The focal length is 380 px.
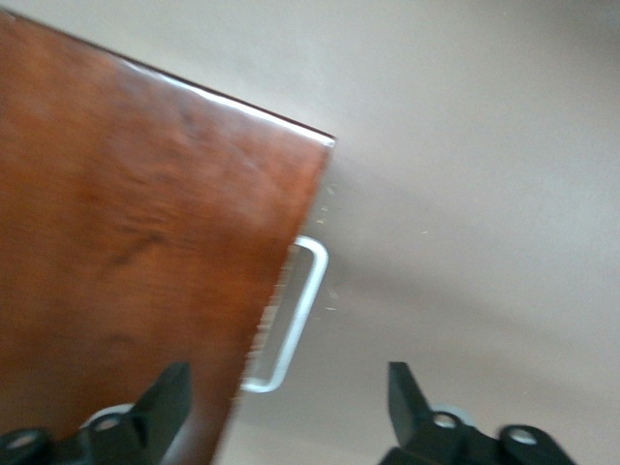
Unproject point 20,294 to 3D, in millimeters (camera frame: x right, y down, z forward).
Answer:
(-223, 44, 283)

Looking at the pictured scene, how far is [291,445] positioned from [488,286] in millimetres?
382

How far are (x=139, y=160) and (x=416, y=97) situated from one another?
345 millimetres

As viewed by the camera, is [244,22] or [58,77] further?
[244,22]

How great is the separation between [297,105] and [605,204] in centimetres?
44.5

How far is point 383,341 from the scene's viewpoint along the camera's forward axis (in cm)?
54.4

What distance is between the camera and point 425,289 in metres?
0.53

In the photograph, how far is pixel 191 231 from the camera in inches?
11.06

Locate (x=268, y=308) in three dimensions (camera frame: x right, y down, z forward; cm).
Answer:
(-3.5, 5.7, 29.9)

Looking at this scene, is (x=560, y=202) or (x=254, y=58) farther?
(x=560, y=202)

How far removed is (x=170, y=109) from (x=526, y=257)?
1.628ft

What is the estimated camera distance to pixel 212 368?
30.7 centimetres

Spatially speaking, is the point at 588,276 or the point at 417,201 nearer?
the point at 417,201

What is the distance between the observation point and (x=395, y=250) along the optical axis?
514 mm

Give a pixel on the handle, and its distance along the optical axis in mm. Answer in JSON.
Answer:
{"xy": [301, 312], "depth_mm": 528}

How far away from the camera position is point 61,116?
0.26m

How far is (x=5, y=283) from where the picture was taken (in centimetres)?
28.0

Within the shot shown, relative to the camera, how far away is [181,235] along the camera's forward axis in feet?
0.92
